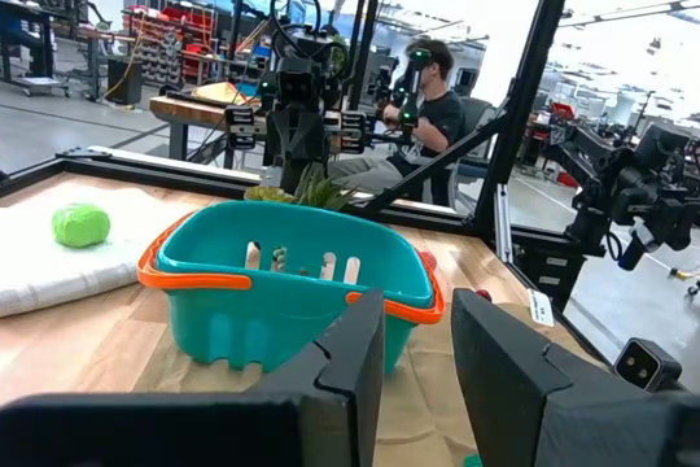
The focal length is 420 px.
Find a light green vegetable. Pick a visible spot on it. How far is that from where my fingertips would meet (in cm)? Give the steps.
Where the fingertips would meet: pixel (425, 311), depth ≈ 11.0 cm
Light green vegetable: pixel (79, 219), depth ≈ 41.6 cm
Ahead = object depth − fingertip depth = 41.6 − 11.0 = 30.6 cm
Right of the fingertips ≈ -31.7 cm
Down from the fingertips ≈ -3.7 cm
Straight-line distance = √(ahead² + right² + down²) = √(30.6² + (-31.7)² + (-3.7)²) = 44.2 cm
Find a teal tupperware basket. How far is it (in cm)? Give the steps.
Position in the image: (249, 313)
Edge pixels: (145, 284), (437, 287)
Apparent size = √((437 − 145)² + (287 − 284)²) = 292 px
True size ≈ 21.9 cm
Depth = focal length × true size ÷ apparent size = 420 × 21.9 ÷ 292 = 31.5 cm
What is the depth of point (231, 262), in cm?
42.1
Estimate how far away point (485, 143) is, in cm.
78.0
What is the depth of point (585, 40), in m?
3.871
